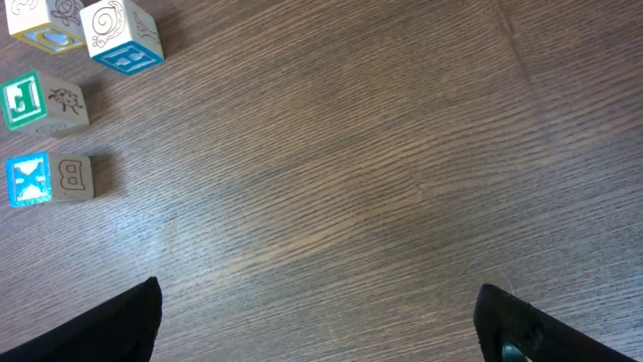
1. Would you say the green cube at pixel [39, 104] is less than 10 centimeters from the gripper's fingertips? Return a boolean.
false
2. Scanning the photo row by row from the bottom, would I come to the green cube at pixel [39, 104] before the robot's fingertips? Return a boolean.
false
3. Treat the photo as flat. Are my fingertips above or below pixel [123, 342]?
above
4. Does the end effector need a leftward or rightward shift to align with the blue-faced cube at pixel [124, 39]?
left
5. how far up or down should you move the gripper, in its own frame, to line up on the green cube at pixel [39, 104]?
3.2 centimeters up
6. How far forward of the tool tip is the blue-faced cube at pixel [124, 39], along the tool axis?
13.2 centimeters
